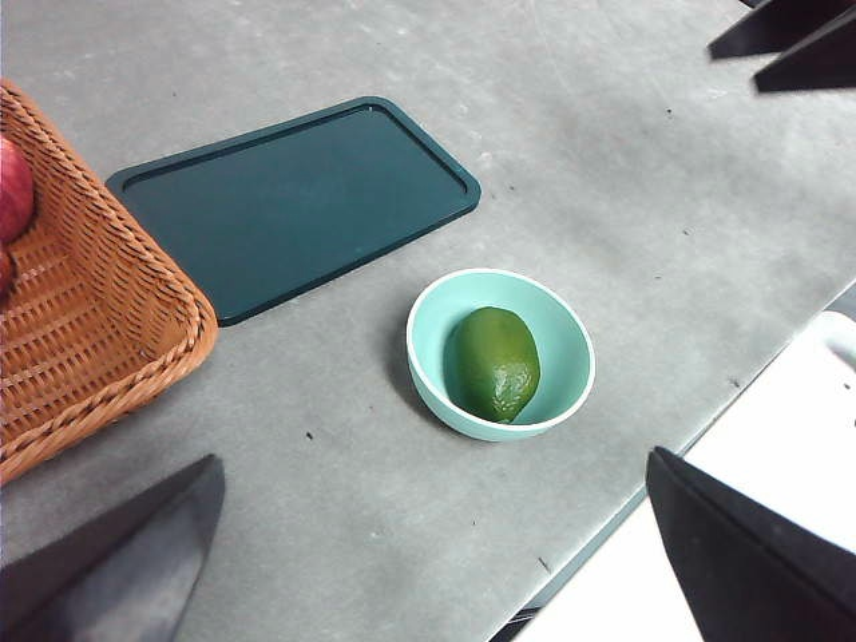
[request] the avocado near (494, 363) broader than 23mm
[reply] Yes.
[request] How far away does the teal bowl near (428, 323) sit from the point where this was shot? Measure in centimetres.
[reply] About 40.9cm.
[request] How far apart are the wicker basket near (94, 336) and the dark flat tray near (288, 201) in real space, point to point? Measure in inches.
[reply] About 7.0in.
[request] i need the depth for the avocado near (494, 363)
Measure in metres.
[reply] About 0.382m.
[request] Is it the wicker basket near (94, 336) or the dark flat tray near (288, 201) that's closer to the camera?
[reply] The wicker basket.
